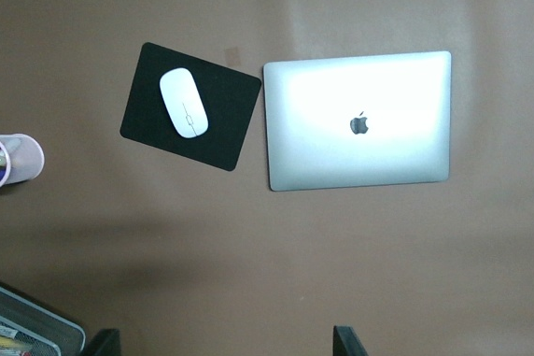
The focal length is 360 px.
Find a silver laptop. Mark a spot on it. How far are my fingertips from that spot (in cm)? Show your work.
Where the fingertips would meet: pixel (228, 335), depth ≈ 16.4 cm
Silver laptop: pixel (355, 121), depth ≈ 59.5 cm
Forward = object depth - fingertip depth = 59.5 - 16.4 = 43.1 cm
Right of the fingertips ≈ 18.2 cm
Down from the fingertips ≈ -18.8 cm
Distance = sqrt(forward^2 + right^2 + down^2) = sqrt(43.1^2 + 18.2^2 + (-18.8)^2) = 50.4 cm
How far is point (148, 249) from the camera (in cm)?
64.8
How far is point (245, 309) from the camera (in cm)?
66.2
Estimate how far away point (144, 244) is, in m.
0.647
